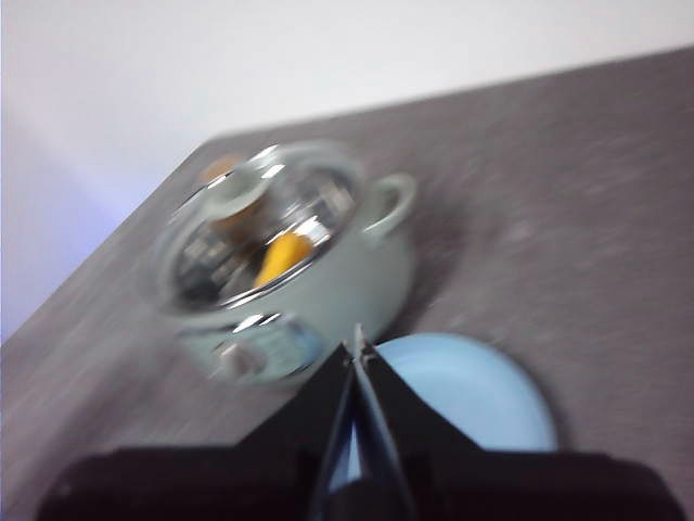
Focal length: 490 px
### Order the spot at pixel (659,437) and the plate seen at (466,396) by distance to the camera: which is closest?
spot at pixel (659,437)

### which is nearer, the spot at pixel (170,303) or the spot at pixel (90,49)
spot at pixel (170,303)

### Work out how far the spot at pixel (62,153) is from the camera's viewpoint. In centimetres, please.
130.9

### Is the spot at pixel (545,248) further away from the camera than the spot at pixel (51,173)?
No

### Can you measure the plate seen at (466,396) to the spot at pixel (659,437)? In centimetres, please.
13.2

